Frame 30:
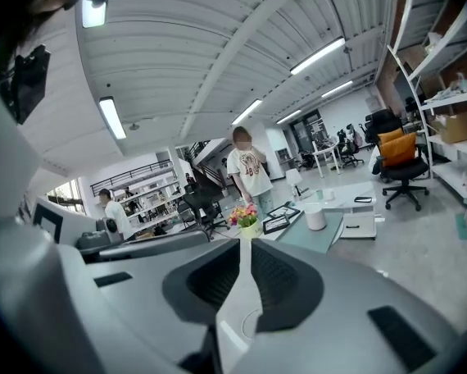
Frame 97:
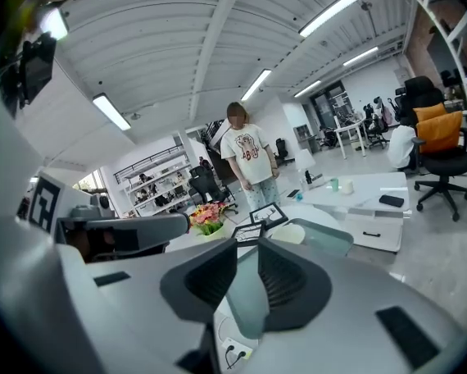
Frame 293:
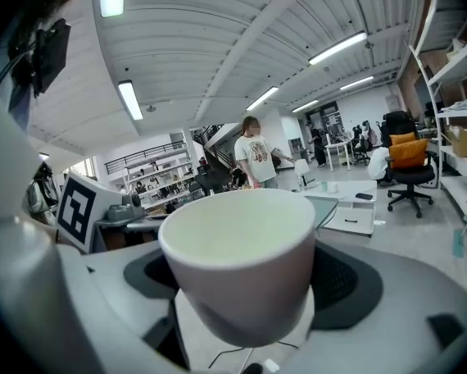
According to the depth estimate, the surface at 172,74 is 1.71 m from the camera.
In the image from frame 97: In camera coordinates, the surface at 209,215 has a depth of 0.46 m.
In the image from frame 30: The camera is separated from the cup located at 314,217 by 0.45 m.
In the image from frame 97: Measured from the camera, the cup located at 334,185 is 0.82 m away.
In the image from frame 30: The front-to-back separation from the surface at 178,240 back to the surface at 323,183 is 2.58 m.
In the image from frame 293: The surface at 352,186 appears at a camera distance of 1.01 m.
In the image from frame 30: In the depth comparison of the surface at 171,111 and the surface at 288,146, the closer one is the surface at 171,111.
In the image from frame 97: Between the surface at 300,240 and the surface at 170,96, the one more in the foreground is the surface at 300,240.
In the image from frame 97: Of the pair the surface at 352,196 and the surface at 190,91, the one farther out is the surface at 190,91.
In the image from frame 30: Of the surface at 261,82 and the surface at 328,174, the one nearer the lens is the surface at 261,82.
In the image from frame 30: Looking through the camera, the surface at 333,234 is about 0.39 m away.
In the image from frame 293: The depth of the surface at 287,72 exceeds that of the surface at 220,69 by 0.45 m.
